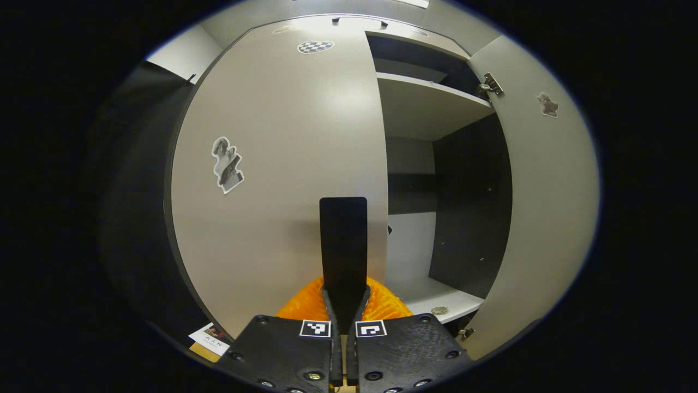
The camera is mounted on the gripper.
Prompt: Tell me how far it is between pixel x=267, y=169 and pixel x=288, y=265. (in cm)
Response: around 10.9 centimetres

Prompt: Say the depth of pixel x=214, y=208. (in cm)
Response: around 14.5 centimetres

Prompt: Depth reading at pixel x=487, y=173 (cm)?
Response: around 25.4 centimetres

Prompt: Depth-wise, pixel x=427, y=200 or pixel x=288, y=265: which comes first?
Response: pixel x=288, y=265

